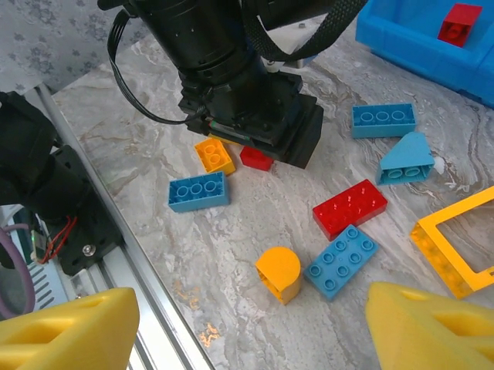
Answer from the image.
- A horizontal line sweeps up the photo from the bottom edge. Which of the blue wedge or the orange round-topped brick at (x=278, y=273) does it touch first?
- The orange round-topped brick.
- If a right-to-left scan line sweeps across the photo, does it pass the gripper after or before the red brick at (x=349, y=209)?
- After.
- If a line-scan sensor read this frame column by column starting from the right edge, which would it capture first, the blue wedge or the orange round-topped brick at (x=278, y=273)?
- The blue wedge.
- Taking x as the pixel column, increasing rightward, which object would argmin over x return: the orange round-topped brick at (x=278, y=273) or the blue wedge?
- The orange round-topped brick.
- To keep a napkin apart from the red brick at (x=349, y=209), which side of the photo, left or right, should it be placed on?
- Left.
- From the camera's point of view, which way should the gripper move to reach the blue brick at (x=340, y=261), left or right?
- Right.
